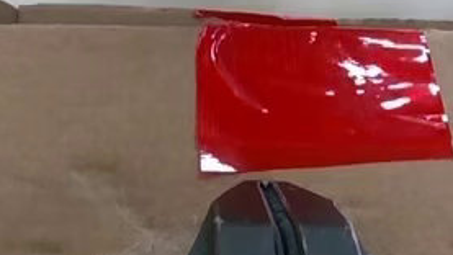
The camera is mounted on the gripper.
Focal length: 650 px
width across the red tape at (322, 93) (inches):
1.9
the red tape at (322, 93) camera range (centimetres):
12.2
